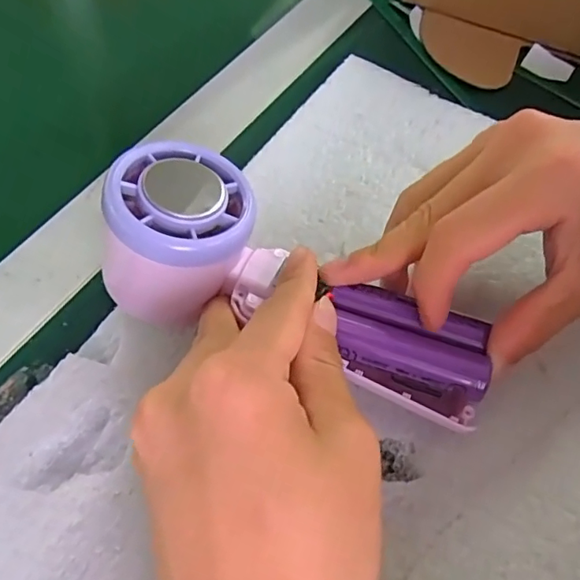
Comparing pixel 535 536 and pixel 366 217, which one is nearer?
pixel 535 536

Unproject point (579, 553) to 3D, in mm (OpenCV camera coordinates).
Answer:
(106, 97, 195)

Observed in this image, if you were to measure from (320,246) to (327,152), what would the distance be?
59mm

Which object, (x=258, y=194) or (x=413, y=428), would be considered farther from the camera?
(x=258, y=194)

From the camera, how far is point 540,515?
200 millimetres

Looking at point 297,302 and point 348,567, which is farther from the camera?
point 297,302

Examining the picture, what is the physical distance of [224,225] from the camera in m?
0.20

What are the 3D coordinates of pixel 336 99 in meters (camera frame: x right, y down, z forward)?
(0.027, -0.108, 0.303)

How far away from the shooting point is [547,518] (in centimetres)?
20.0

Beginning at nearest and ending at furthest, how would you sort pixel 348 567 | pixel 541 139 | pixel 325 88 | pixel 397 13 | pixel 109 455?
pixel 348 567, pixel 541 139, pixel 109 455, pixel 325 88, pixel 397 13

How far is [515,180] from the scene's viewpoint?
170 millimetres

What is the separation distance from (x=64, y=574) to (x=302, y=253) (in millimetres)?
142

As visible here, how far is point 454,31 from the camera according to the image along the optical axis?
364 millimetres

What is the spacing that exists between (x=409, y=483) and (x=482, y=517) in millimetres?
29

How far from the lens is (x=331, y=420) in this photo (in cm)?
15.6

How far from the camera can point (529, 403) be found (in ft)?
0.72

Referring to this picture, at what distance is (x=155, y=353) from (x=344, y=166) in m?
0.14

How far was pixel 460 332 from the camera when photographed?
212 millimetres

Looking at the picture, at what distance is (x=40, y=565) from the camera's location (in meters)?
0.18

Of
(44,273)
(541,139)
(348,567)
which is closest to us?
(348,567)

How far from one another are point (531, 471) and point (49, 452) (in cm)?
18.8

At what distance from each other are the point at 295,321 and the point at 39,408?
0.11 metres

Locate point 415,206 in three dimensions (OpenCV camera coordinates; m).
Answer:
(0.049, -0.033, 0.208)
